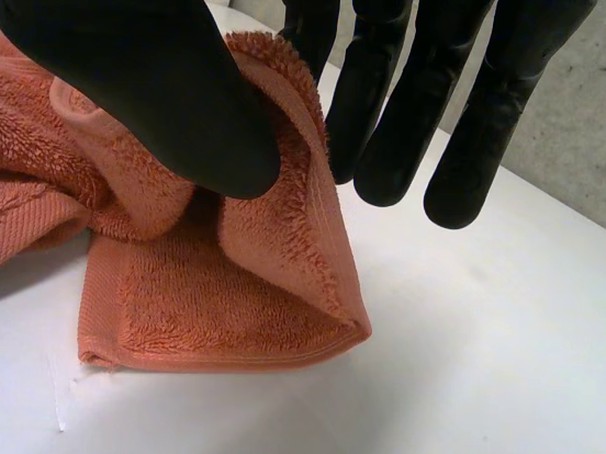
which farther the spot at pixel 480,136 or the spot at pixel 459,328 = the spot at pixel 459,328
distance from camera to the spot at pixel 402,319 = 251 mm
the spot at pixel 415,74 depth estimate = 123 mm
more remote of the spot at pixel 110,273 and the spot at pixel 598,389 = the spot at pixel 598,389
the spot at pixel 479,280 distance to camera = 316 mm
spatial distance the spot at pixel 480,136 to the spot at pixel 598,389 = 236 mm
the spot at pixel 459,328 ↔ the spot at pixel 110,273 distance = 198 mm
